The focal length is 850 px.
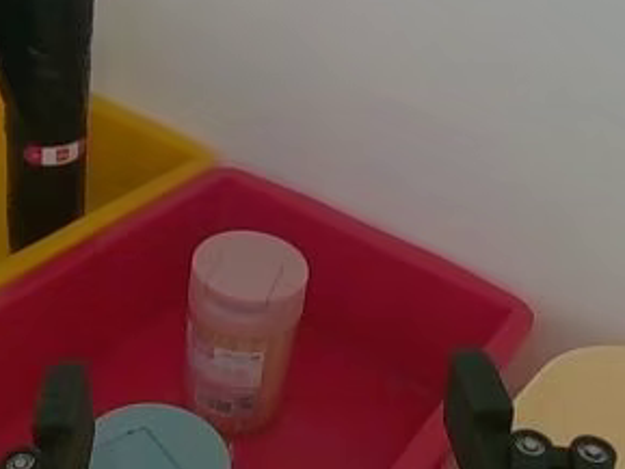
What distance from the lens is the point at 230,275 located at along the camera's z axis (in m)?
0.35

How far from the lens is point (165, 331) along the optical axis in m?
0.42

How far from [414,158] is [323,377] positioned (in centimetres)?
11.4

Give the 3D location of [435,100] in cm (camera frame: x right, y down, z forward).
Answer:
(5.5, -6.1, 38.8)

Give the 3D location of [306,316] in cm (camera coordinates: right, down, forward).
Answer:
(-0.4, 4.2, 44.4)

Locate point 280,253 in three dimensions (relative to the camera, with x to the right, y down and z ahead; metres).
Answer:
(-0.014, 0.008, 0.364)

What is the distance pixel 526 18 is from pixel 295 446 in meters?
0.21

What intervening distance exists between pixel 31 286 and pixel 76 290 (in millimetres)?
28

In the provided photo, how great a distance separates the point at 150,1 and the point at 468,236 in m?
0.21

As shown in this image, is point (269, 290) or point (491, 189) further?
point (491, 189)

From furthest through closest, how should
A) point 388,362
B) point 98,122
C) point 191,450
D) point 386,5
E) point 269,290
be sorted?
point 98,122 → point 388,362 → point 386,5 → point 269,290 → point 191,450

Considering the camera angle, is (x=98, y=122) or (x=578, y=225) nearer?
(x=578, y=225)

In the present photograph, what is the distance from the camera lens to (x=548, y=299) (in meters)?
0.40

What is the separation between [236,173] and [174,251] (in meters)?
0.05

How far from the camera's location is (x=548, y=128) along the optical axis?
1.205ft

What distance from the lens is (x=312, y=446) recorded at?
15.12 inches

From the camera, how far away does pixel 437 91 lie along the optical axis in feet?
1.26

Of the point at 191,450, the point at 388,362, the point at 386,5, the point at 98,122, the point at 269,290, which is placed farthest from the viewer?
the point at 98,122

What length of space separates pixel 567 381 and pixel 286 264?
0.12m

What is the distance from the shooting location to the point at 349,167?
1.393ft

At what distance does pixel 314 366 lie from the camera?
424mm

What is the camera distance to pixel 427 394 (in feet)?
1.38
